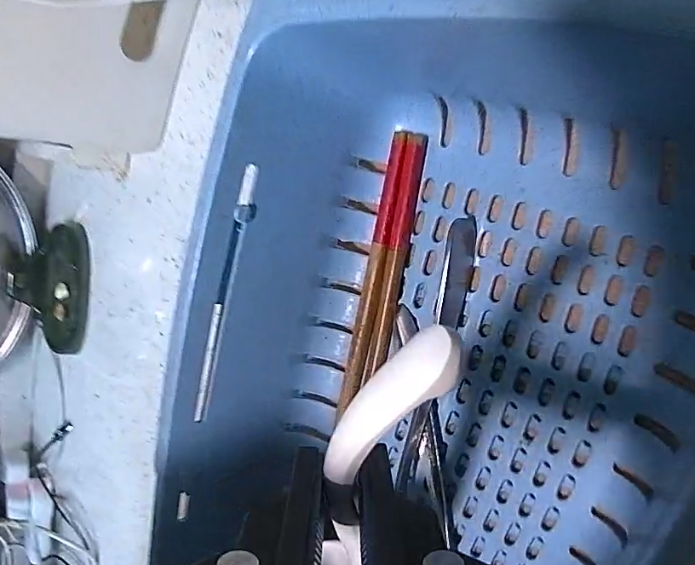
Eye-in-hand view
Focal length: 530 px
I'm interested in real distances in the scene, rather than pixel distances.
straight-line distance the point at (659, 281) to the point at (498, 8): 8.3 cm.
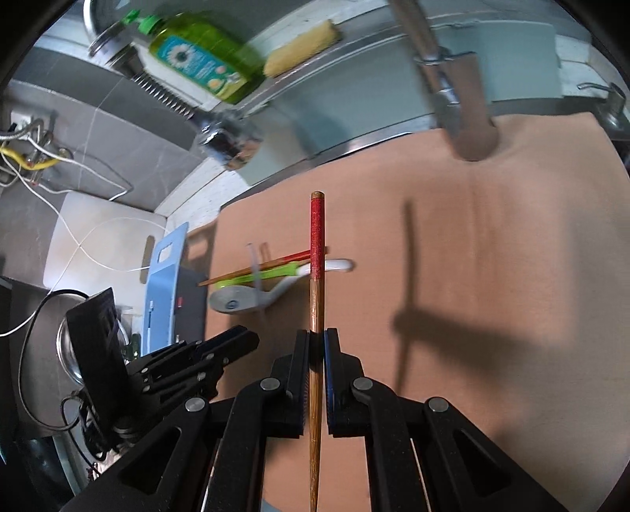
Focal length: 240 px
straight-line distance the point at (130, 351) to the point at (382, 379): 79.9 cm.
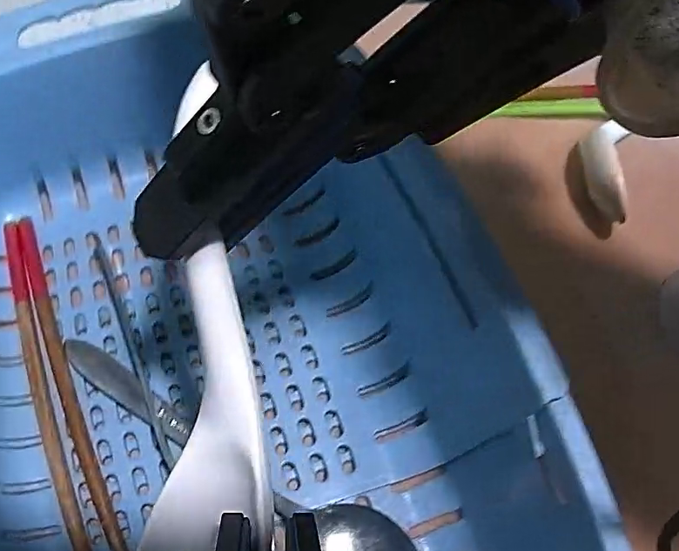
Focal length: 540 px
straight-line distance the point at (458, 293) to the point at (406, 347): 3.7 cm.
